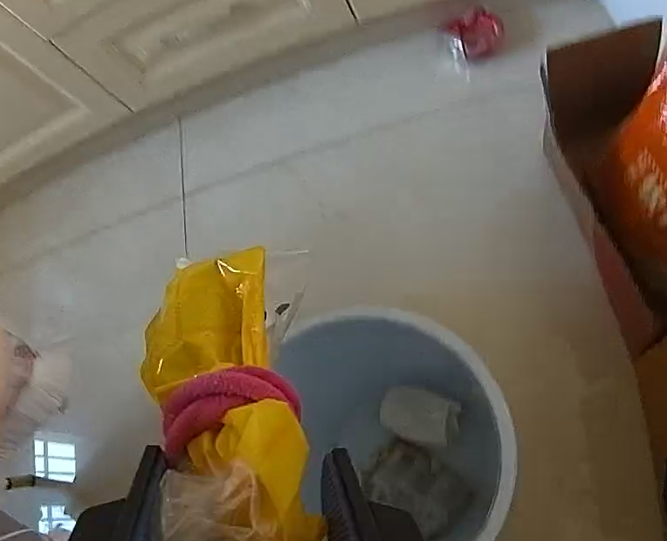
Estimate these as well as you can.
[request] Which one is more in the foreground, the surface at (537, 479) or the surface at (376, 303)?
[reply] the surface at (537, 479)
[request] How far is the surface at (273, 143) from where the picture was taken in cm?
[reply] around 85.4 cm
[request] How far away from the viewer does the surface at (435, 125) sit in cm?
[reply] around 77.8 cm
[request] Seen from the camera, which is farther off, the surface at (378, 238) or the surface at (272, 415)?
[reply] the surface at (378, 238)
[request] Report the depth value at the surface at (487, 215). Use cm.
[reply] around 71.0 cm
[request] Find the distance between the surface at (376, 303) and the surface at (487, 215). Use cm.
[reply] around 19.3 cm
